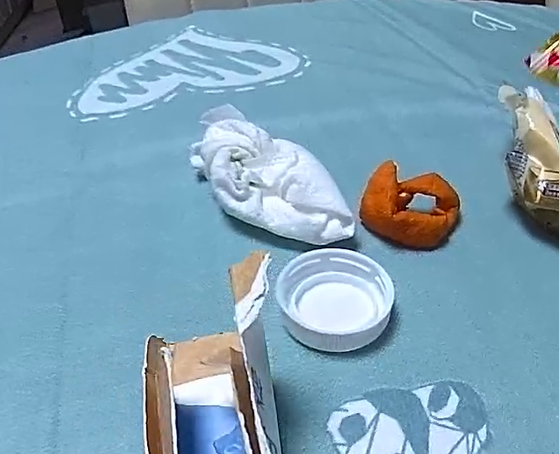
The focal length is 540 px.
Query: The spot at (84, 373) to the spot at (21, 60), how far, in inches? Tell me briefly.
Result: 16.0in or so.
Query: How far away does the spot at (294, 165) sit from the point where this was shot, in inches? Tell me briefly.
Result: Somewhere near 8.8in.
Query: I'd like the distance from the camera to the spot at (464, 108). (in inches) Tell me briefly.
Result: About 12.4in.
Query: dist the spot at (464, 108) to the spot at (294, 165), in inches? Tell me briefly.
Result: Around 5.9in, point to point.
